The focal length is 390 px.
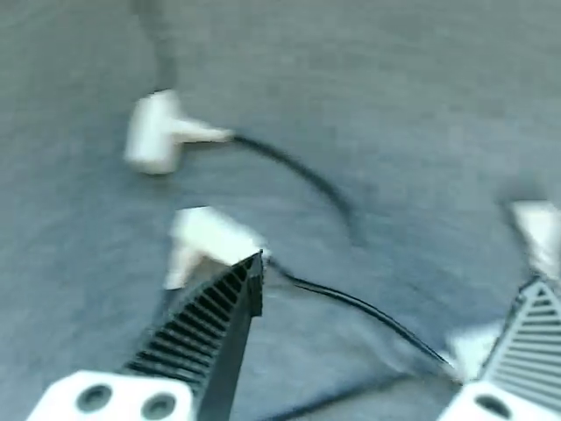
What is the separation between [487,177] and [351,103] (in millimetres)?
112

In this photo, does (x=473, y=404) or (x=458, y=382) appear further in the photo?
(x=458, y=382)

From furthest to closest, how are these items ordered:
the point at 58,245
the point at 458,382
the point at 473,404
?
the point at 58,245, the point at 458,382, the point at 473,404

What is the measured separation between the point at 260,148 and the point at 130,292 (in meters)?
0.150

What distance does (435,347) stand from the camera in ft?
0.837

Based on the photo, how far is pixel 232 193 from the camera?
0.309 meters

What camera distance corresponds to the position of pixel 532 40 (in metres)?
0.307

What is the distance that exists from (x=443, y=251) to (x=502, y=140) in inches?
3.67

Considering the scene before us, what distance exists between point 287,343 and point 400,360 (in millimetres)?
74

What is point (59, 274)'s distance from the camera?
1.039 ft

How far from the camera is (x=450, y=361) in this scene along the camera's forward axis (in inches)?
9.88

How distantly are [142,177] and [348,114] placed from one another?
0.175m

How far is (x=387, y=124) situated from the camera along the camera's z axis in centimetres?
30.2

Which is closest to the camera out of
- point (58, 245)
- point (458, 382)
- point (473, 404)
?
point (473, 404)

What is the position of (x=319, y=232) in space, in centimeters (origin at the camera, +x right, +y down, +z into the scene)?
(3.0, 1.9, 28.9)

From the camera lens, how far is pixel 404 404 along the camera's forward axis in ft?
0.817

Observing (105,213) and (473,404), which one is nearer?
(473,404)

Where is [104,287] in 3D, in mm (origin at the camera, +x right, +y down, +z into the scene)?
(-135, 62, 307)

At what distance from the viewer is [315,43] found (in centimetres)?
32.7

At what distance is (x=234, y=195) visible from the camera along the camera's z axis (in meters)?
0.309

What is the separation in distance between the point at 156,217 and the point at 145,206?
14mm

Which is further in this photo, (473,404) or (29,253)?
(29,253)

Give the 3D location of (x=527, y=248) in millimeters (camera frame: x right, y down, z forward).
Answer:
(164, 27, 263)
